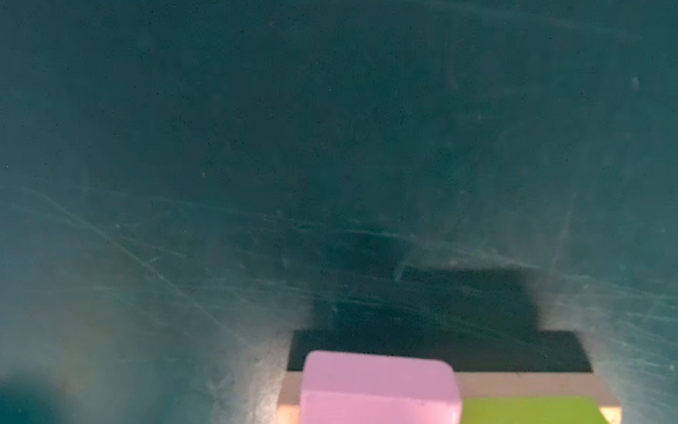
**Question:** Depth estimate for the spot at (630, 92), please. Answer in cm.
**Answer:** About 9.8 centimetres.

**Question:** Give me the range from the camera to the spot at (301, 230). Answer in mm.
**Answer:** About 107 millimetres.

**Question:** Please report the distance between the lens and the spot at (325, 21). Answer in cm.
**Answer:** About 9.9 centimetres.

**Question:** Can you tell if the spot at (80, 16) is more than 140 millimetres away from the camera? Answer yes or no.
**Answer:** No.

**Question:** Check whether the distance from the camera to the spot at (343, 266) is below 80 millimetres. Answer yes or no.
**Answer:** No.

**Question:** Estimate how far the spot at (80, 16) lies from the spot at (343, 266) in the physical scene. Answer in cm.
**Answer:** About 6.7 centimetres.

